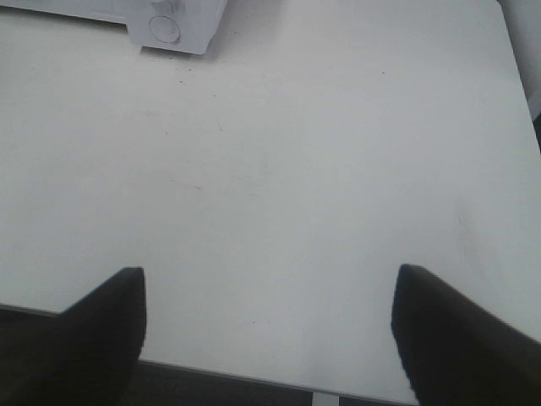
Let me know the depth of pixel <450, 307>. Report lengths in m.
About 0.092 m.
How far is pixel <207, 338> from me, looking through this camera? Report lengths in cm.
About 33.5 cm.
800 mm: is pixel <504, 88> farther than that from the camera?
No.
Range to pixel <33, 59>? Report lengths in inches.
About 20.1 in.
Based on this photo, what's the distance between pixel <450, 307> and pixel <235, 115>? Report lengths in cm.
About 40.2 cm.
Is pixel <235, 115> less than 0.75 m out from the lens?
Yes.
